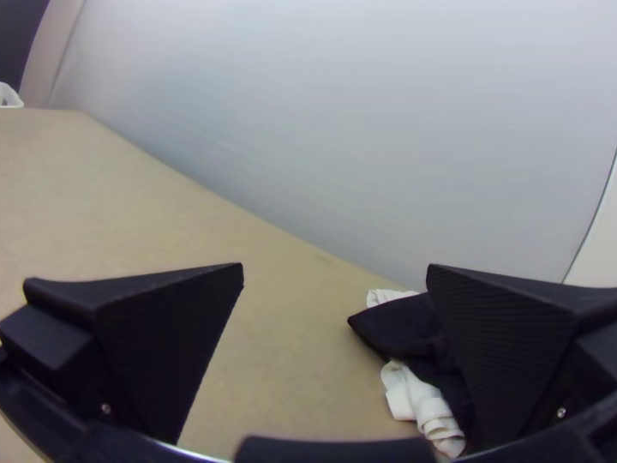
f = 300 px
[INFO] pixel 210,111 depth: 24.6 in
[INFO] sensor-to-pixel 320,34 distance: 20.9 in
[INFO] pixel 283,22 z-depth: 21.2 in
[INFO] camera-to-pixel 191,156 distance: 26.0 in
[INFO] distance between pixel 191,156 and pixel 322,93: 13.6 in
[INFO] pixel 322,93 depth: 22.2 in
